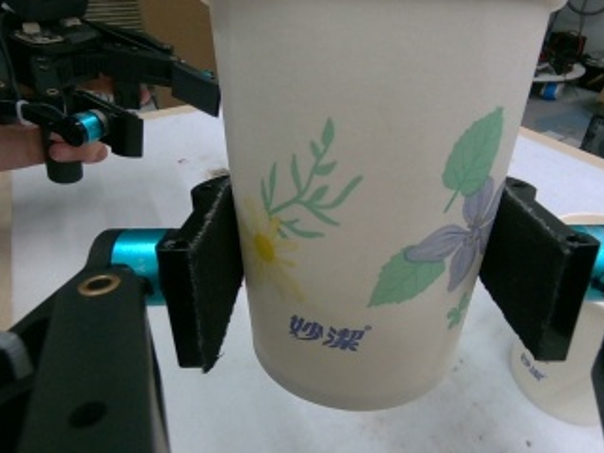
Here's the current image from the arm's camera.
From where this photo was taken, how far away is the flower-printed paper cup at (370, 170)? 0.064 m.
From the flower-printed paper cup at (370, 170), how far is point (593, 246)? 0.042 m.
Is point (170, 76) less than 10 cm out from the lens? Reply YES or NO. NO.
